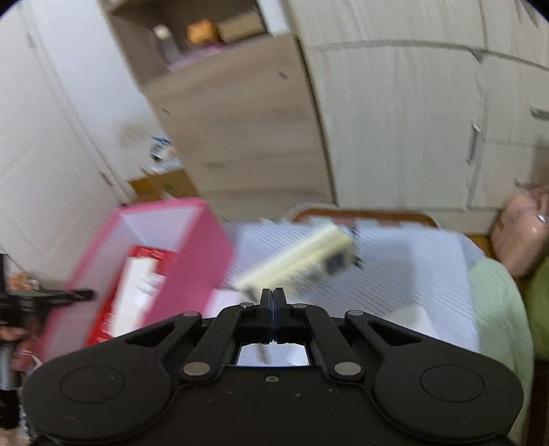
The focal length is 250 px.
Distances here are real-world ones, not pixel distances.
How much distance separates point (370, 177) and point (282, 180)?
0.249 m

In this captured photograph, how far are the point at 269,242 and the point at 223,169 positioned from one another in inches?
17.38

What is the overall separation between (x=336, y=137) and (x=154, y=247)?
0.448 meters

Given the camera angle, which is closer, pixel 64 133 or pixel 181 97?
pixel 181 97

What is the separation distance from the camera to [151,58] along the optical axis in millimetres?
588

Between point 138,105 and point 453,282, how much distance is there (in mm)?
1375

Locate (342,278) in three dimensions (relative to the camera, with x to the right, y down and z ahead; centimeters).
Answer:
(8.8, 5.0, 30.8)

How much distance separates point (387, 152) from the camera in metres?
0.526

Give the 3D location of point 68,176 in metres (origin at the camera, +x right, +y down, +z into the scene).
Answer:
(-1.142, -0.353, 1.075)

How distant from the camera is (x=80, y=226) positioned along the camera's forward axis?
1.183m

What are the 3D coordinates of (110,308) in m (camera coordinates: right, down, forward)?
(-0.263, 0.115, 0.348)

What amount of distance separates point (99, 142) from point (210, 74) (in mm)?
1180

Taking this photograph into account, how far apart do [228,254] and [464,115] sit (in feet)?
1.843

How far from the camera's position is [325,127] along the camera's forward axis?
1.727 ft

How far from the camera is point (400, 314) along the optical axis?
235 millimetres

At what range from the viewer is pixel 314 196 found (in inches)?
28.68

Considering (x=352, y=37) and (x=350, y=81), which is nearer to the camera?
(x=352, y=37)

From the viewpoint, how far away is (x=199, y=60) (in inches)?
19.34

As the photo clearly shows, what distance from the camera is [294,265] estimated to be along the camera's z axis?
0.280m

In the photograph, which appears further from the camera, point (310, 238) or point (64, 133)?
point (64, 133)

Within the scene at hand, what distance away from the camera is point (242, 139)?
25.27 inches

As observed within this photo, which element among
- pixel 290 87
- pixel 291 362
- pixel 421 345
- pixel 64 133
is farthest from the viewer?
pixel 64 133

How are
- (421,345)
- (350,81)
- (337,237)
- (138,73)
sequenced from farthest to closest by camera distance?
(138,73) → (350,81) → (337,237) → (421,345)
